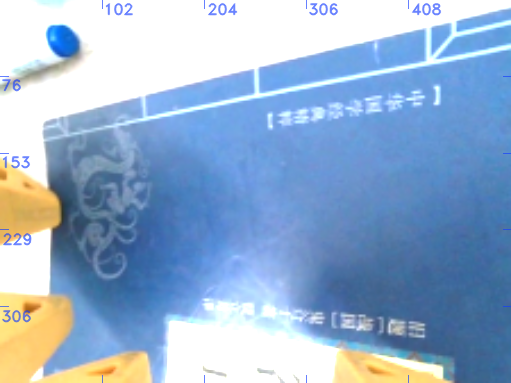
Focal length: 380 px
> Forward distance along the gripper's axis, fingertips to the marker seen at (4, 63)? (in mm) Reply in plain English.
Depth-wise, along the approach, the marker seen at (4, 63) lies in front of the fingers by 130 mm.
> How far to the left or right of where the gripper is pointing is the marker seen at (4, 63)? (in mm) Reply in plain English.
In the left-right direction, the marker seen at (4, 63) is displaced from the claw by 116 mm left.
